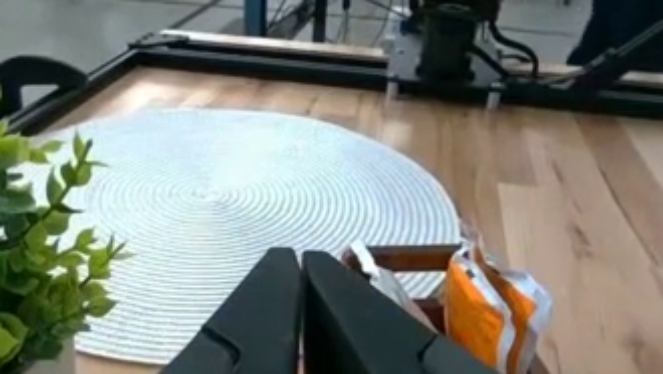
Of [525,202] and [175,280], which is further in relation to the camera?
[525,202]

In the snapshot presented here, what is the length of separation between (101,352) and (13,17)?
3485mm

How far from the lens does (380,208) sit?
1.589 ft

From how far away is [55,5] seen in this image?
138.76 inches

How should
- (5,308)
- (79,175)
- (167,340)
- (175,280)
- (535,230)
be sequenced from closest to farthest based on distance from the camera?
1. (5,308)
2. (79,175)
3. (167,340)
4. (175,280)
5. (535,230)

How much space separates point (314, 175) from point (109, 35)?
109.67 inches

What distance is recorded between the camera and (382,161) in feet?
1.830

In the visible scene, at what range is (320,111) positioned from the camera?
66.6 centimetres

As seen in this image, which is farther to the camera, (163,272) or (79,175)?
(163,272)

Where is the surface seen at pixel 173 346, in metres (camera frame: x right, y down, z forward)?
(-0.084, 0.084, 0.338)

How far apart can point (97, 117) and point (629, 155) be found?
49.7cm

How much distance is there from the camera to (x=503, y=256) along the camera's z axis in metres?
0.439

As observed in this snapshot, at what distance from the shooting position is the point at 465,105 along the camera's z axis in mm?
700

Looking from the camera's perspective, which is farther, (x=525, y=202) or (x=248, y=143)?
(x=248, y=143)

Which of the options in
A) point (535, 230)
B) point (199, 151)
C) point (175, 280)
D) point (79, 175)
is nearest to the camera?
point (79, 175)

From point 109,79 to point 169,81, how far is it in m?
0.069

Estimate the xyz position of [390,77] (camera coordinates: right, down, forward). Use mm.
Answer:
(63, -121, 726)

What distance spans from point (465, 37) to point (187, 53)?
32.7 cm

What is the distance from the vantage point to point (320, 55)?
803 mm

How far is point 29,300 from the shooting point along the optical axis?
0.214 m

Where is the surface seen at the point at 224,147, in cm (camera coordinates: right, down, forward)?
(-9.5, -3.4, 56.3)

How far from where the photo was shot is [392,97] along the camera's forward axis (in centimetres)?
71.6

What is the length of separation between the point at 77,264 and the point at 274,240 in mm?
207
